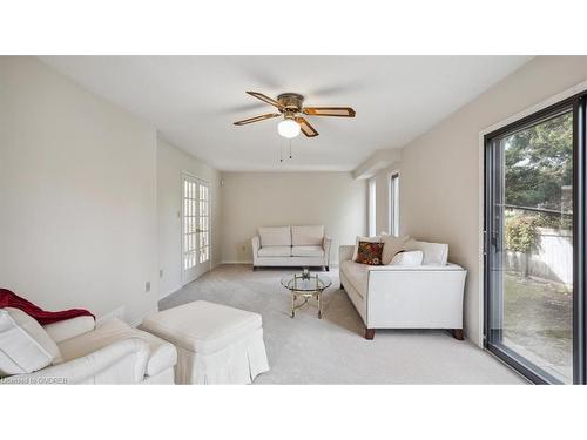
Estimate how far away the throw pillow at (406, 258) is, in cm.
262.9
